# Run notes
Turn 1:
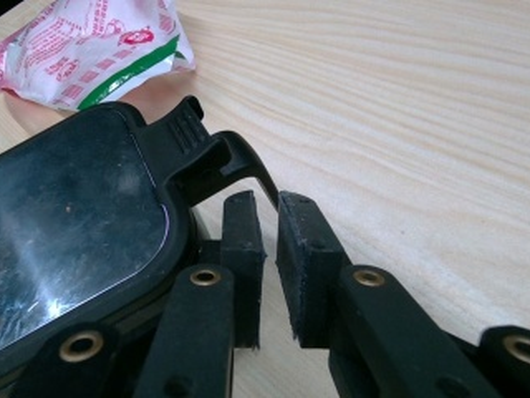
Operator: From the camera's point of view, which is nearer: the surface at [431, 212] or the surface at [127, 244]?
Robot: The surface at [127, 244]
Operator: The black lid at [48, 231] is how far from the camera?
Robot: Roughly 9.5 cm
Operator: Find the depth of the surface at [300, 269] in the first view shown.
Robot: Roughly 8.0 cm
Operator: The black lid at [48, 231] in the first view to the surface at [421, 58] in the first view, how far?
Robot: Roughly 22.1 cm
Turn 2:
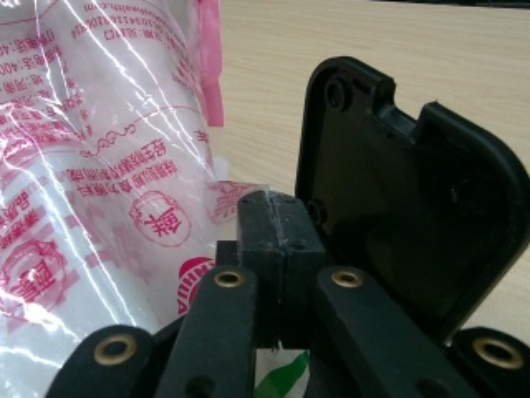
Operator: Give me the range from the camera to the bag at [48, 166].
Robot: Roughly 12.6 cm
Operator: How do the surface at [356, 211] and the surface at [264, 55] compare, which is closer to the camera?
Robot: The surface at [356, 211]
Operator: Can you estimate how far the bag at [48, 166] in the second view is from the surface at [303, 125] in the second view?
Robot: Roughly 9.4 cm
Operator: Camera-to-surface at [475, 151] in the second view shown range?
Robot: Roughly 7.4 cm
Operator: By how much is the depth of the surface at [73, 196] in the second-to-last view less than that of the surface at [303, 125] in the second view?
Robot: 2.8 cm
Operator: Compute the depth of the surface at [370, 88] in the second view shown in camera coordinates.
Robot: Roughly 9.6 cm
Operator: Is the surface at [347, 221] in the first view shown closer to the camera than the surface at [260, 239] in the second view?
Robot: No
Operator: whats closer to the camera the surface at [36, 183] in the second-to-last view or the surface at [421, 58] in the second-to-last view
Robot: The surface at [36, 183] in the second-to-last view
